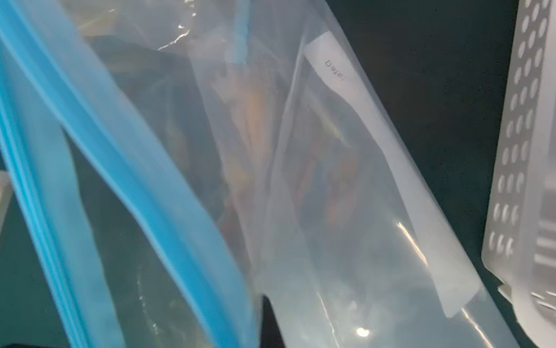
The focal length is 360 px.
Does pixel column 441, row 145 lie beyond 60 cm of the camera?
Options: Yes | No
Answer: No
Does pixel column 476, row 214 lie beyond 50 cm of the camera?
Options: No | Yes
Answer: No
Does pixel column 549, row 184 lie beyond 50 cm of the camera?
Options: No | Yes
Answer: No
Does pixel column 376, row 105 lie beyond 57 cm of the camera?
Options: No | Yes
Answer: No
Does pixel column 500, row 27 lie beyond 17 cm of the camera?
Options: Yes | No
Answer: Yes
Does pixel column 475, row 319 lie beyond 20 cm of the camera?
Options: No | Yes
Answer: Yes
